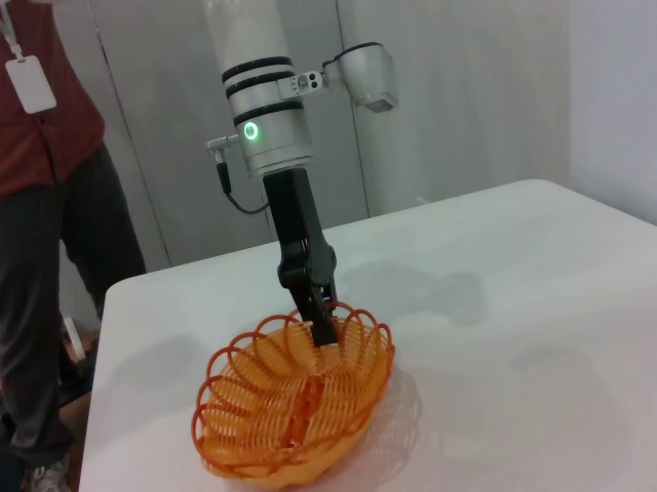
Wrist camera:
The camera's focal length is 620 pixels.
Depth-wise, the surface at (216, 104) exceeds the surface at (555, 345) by 52.8 inches.
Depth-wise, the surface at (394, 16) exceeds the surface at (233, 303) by 30.3 inches.
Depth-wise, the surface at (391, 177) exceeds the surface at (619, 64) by 38.4 inches.
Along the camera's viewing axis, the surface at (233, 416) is 16.9 inches out.
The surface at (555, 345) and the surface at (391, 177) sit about 48.0 inches from each other.
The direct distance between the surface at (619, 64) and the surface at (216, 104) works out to 52.3 inches.
